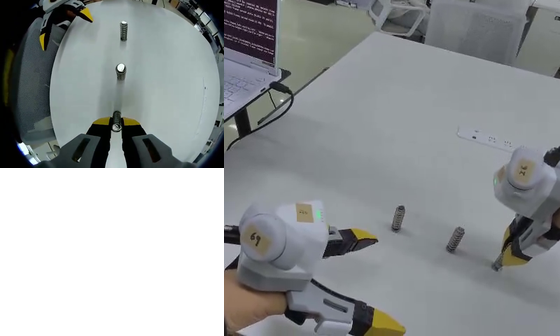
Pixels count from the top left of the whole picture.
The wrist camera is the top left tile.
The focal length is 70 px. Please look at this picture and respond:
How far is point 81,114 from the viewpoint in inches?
5.95

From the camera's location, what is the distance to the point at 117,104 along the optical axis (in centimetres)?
14.8

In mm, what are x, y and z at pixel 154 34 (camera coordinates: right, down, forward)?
(115, -149, 158)

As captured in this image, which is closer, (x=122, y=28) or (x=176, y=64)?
(x=122, y=28)

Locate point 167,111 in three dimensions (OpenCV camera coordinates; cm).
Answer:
(12.5, 6.1, 13.8)

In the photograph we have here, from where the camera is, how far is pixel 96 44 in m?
0.17

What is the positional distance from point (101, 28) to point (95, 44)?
6.5 centimetres

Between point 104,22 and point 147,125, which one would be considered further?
point 104,22

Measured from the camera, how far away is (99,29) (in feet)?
0.56

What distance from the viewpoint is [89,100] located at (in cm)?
15.3

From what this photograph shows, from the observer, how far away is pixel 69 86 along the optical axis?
6.31 inches

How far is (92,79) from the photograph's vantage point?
157mm

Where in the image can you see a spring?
(116, 121)

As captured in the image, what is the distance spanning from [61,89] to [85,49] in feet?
0.41

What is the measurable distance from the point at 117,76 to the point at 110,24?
172 millimetres

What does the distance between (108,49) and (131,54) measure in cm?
5.6

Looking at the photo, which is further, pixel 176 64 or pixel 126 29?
pixel 176 64

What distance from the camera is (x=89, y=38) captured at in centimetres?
17.0
